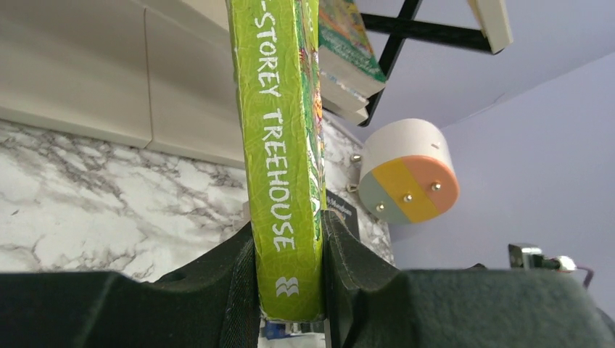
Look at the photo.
depth from camera for the spot at <136, 315> 35 mm
Measure the straight-line distance from the spot at <72, 233> to the spot at <39, 168>. 77 mm
How far away from the viewer does the spot at <521, 170> sit? 830 mm
Estimate, in the real 3D scene, the distance from the spot at <136, 315> to the spot at <172, 277>. 40 mm
Distance from the spot at <521, 170> to the spot at <154, 57>? 889 mm
I'd like the distance from the camera to the spot at <172, 277>. 72 mm
Which one is closer up, the spot at <154, 57> or the spot at <72, 233>? the spot at <72, 233>
Looking at this photo, would you say the spot at <201, 320> is nearer to the camera than the spot at <39, 168>? yes
